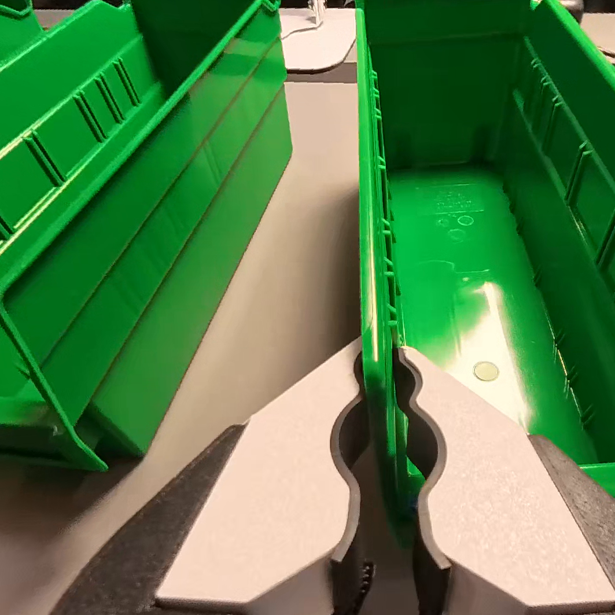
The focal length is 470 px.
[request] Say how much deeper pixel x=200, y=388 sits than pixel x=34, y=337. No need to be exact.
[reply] Roughly 9cm
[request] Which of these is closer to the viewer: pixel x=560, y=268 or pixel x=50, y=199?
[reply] Pixel x=560, y=268
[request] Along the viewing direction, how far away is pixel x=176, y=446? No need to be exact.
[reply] Roughly 22cm
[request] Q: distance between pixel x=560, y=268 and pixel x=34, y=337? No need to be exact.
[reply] Roughly 22cm
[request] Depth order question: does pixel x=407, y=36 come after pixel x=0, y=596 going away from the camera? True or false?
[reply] True
